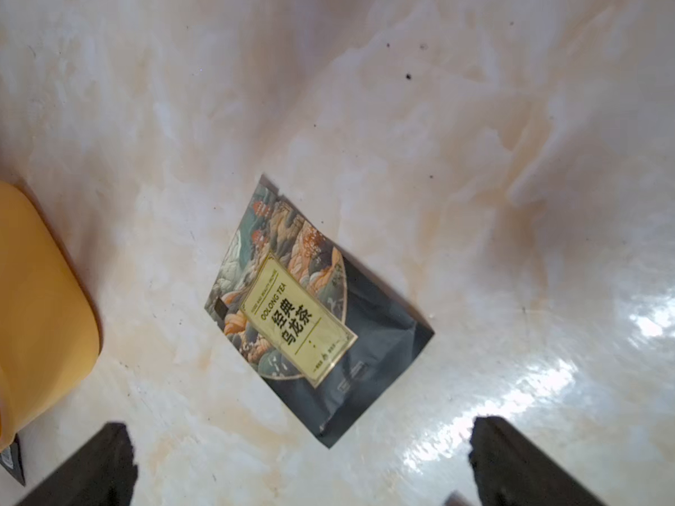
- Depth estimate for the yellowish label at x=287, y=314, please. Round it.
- It's 17 centimeters away.
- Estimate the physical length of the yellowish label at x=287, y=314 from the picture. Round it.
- close to 5 centimeters
